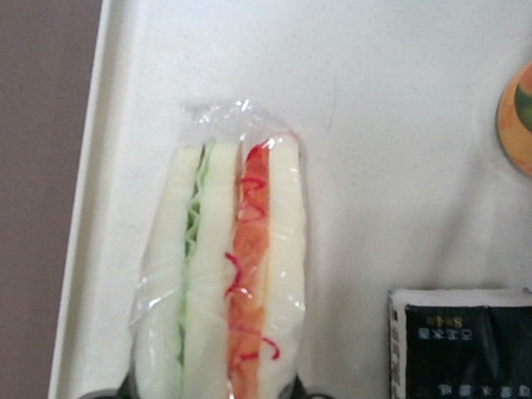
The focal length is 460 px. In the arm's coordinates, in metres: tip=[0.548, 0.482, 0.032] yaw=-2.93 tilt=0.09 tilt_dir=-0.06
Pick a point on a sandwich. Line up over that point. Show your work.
Sandwich: at (219, 314)
Spot straight below the gripper: (218, 363)
Gap right in the picture ≈ 0.005 m
Gap up in the picture ≈ 0.027 m
Picture right, in the arm's axes = (cos(yaw), sin(yaw)) = (cos(-2.93), sin(-2.93)) = (-0.978, -0.210)
Picture up, in the arm's axes = (-sin(yaw), cos(yaw)) = (0.210, -0.978)
Move = gap right × picture right + gap up × picture up = 0.005 × (-0.978, -0.210) + 0.027 × (0.210, -0.978) = (0.001, -0.027) m
Goal = tip + move = (0.548, 0.482) + (0.001, -0.027) = (0.549, 0.455) m
Distance to move = √(0.001² + (-0.027)²) = 0.027 m
Lined up already (within 0.02 m)? 0.027 ≥ 0.02, so no
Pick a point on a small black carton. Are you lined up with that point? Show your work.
Small black carton: at (473, 366)
Spot straight below the gripper: (218, 363)
Gap right in the picture ≈ 0.086 m
Gap up in the picture ≈ -0.003 m
Picture right, in the arm's axes = (cos(yaw), sin(yaw)) = (cos(-2.93), sin(-2.93)) = (-0.978, -0.210)
Picture up, in the arm's axes = (-sin(yaw), cos(yaw)) = (0.210, -0.978)
Move = gap right × picture right + gap up × picture up = 0.086 × (-0.978, -0.210) + (-0.003) × (0.210, -0.978) = (-0.085, -0.015) m
Goal = tip + move = (0.548, 0.482) + (-0.085, -0.015) = (0.463, 0.467) m
Distance to move = √((-0.085)² + (-0.015)²) = 0.086 m
Lined up (within 0.02 m)? 0.086 ≥ 0.02, so no
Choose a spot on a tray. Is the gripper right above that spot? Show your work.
Tray: at (396, 100)
Spot straight below the gripper: (218, 363)
Gap right in the picture ≈ 0.066 m
Gap up in the picture ≈ 0.091 m
Picture right, in the arm's axes = (cos(yaw), sin(yaw)) = (cos(-2.93), sin(-2.93)) = (-0.978, -0.210)
Picture up, in the arm's axes = (-sin(yaw), cos(yaw)) = (0.210, -0.978)
Move = gap right × picture right + gap up × picture up = 0.066 × (-0.978, -0.210) + 0.091 × (0.210, -0.978) = (-0.045, -0.103) m
Goal = tip + move = (0.548, 0.482) + (-0.045, -0.103) = (0.503, 0.379) m
Distance to move = √((-0.045)² + (-0.103)²) = 0.112 m
Lined up (within 0.02 m)? 0.112 ≥ 0.02, so no
